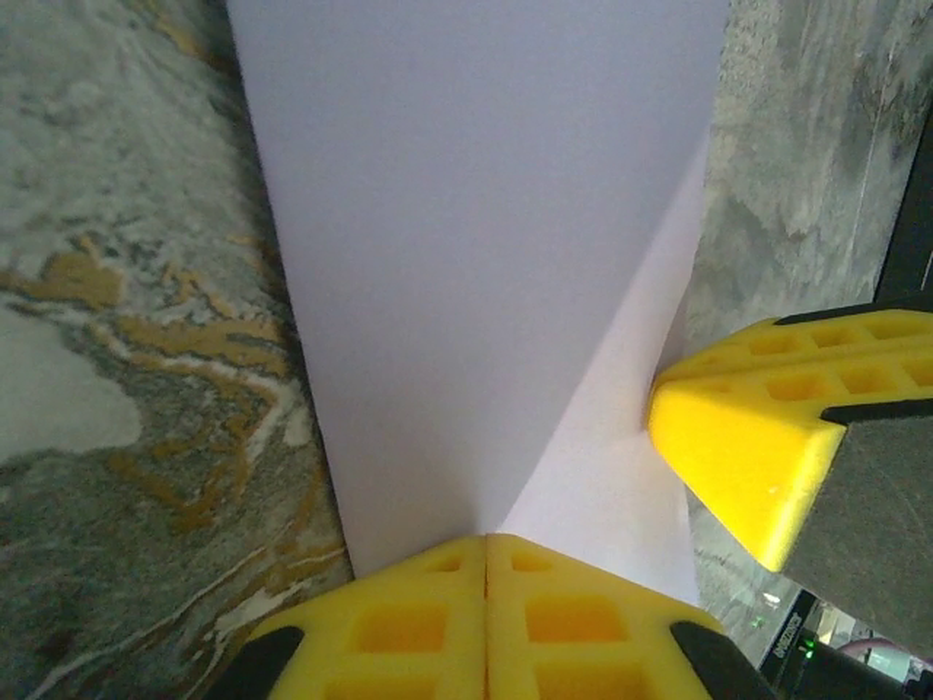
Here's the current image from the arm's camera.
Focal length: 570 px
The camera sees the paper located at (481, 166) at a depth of 3.0 in.
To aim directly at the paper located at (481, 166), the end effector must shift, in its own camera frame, up.
